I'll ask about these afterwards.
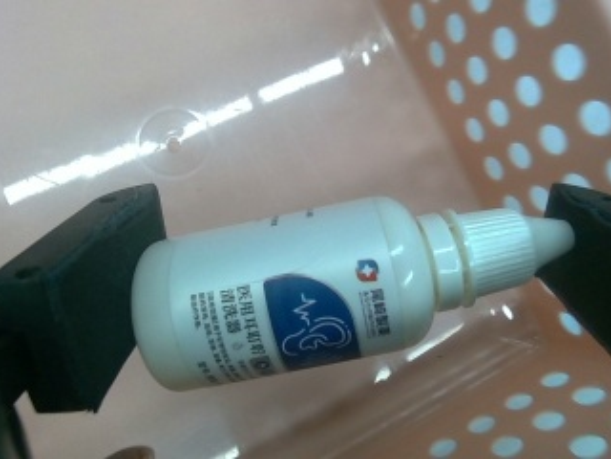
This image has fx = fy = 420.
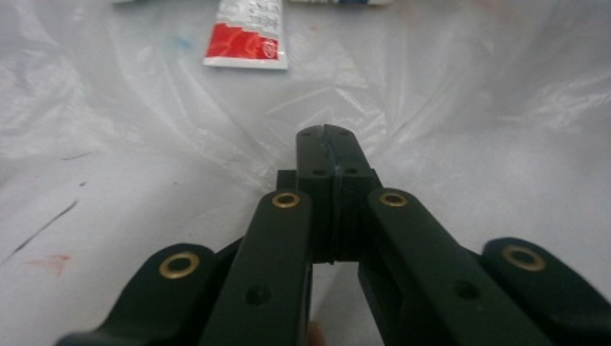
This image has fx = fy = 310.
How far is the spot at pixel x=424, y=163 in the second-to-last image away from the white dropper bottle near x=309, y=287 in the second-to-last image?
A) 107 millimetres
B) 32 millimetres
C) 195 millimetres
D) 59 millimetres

A)

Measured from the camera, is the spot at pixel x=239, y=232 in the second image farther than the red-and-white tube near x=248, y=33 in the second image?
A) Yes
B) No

B)

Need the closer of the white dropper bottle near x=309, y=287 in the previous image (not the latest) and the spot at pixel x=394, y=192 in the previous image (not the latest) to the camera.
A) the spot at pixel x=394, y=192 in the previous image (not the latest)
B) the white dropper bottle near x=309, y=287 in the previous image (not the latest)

B)

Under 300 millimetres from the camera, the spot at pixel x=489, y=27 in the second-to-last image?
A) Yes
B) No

A)

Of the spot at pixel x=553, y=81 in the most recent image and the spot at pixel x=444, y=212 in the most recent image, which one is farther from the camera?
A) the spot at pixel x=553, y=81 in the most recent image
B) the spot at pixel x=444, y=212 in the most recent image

A)

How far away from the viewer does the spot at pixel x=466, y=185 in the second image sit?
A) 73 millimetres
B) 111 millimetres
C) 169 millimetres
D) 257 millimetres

B)

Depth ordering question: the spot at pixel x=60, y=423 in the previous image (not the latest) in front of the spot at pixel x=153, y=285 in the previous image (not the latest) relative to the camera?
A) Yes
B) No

B)

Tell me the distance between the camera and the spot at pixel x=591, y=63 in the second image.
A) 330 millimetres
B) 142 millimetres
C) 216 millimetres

B)

